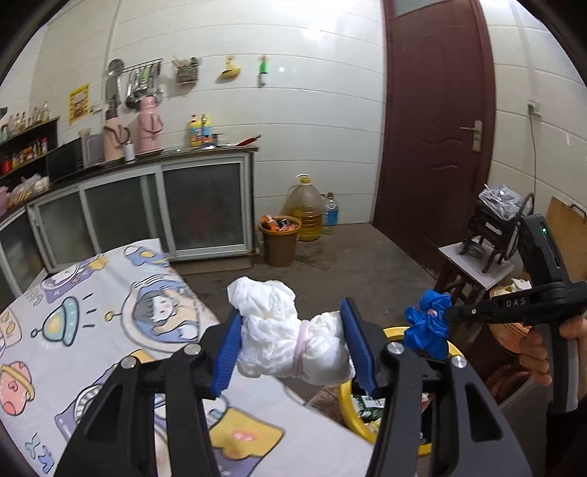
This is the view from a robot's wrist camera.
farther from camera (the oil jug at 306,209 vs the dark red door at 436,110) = The oil jug.
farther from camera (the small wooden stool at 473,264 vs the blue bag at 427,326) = The small wooden stool.
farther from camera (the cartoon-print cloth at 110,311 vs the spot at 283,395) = The cartoon-print cloth at 110,311.
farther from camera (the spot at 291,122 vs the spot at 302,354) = The spot at 291,122.
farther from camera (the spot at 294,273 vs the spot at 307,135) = The spot at 307,135.
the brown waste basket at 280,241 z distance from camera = 136.8 cm.
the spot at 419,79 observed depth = 109.6 cm.
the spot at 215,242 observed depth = 130.3 cm.
